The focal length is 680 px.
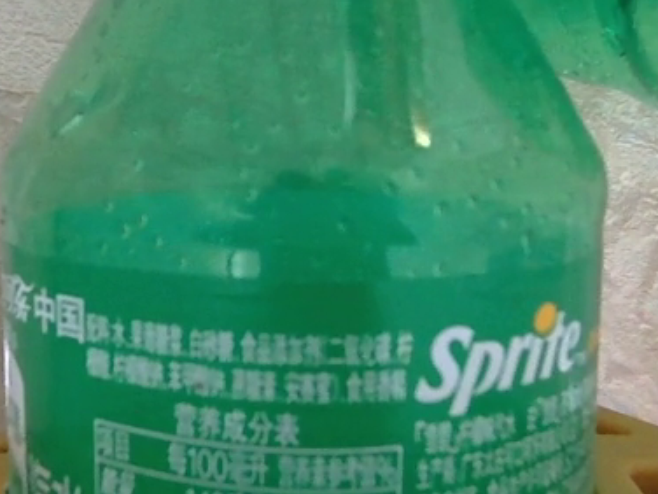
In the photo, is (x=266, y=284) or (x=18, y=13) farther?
(x=18, y=13)

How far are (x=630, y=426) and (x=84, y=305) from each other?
0.211 ft

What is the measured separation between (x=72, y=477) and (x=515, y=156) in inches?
1.81

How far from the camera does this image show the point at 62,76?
6.4 centimetres

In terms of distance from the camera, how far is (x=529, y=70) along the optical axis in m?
0.064

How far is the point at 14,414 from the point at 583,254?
5.4 cm

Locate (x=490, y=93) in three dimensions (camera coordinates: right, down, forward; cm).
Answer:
(1.4, -1.4, 6.0)

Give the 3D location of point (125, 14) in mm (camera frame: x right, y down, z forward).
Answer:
(-19, -22, 62)

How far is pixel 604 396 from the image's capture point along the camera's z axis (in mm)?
130

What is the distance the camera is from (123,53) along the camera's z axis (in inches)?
2.36

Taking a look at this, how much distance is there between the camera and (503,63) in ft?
0.205

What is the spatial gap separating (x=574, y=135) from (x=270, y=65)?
30 mm

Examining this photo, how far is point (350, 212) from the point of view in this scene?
0.174 feet

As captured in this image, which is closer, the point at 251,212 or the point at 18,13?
the point at 251,212

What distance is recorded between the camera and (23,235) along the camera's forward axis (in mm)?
59

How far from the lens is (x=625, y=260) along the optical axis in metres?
0.127

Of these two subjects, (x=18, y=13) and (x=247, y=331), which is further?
(x=18, y=13)

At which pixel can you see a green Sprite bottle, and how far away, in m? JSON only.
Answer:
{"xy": [303, 296], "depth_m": 0.052}
